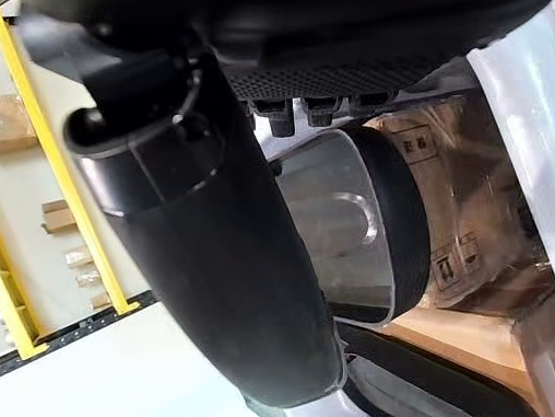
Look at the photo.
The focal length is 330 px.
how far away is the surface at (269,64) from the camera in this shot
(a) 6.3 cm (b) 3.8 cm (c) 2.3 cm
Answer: (a) 6.3 cm
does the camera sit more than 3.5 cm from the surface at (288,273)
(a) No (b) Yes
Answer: (b) Yes
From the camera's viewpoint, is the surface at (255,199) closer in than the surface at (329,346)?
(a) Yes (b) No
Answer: (a) Yes
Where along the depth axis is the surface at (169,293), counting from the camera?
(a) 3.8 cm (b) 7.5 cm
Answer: (b) 7.5 cm
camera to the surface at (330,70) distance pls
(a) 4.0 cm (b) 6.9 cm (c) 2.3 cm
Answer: (b) 6.9 cm
